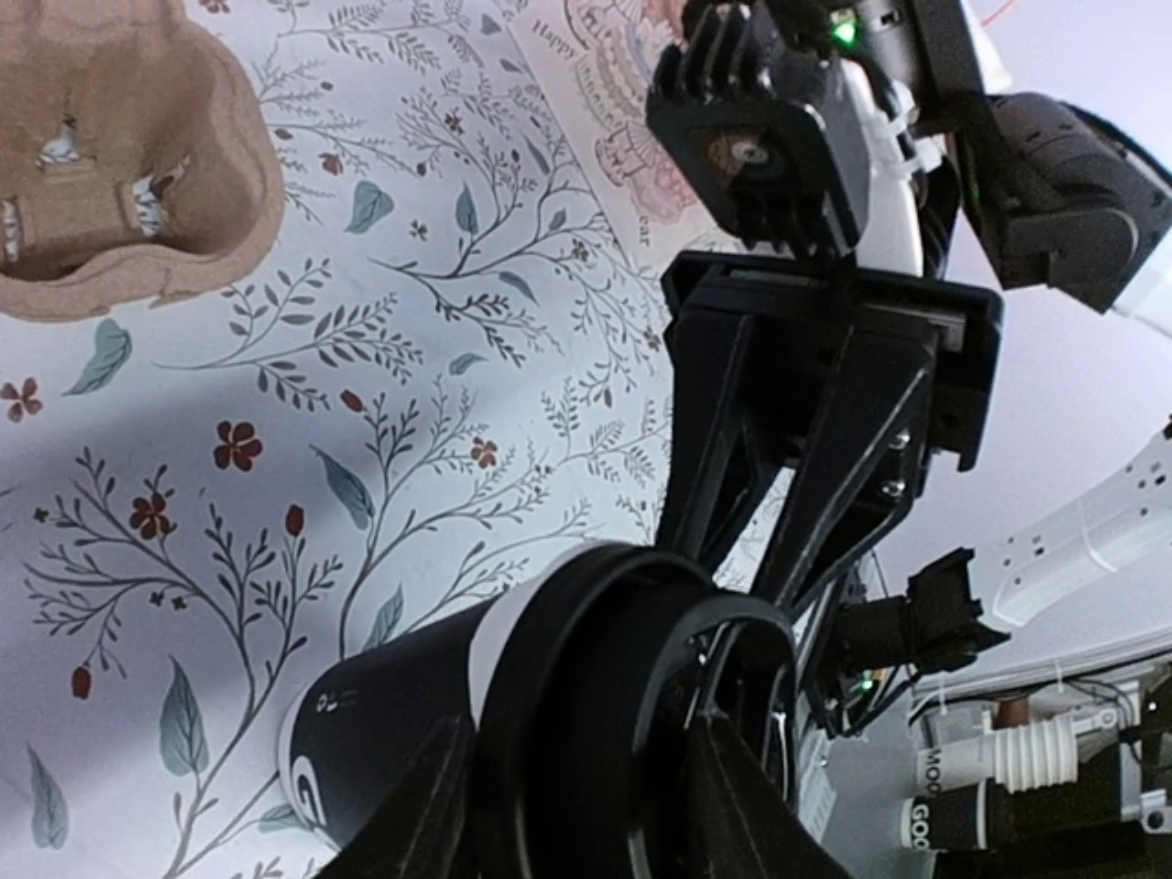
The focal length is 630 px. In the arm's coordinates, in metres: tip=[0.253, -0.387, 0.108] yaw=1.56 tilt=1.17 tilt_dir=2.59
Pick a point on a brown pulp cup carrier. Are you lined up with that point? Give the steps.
Brown pulp cup carrier: pixel (143, 187)
Going straight down, the gripper lands at: (583, 746)
Error right in the image ≈ -0.093 m
Error up in the image ≈ 0.148 m
Image right, in the arm's axes = (cos(yaw), sin(yaw)) = (cos(1.56), sin(1.56)) = (0.011, 1.000)
Image up, in the arm's axes = (-sin(yaw), cos(yaw)) = (-1.000, 0.011)
Move = error right × image right + error up × image up = -0.093 × (0.011, 1.000) + 0.148 × (-1.000, 0.011) = (-0.149, -0.091) m
New position = tip + move = (0.253, -0.387) + (-0.149, -0.091) = (0.104, -0.478) m
Length of the move = √((-0.149)² + (-0.091)²) = 0.175 m
Lined up (within 0.02 m)? 0.175 ≥ 0.02, so no
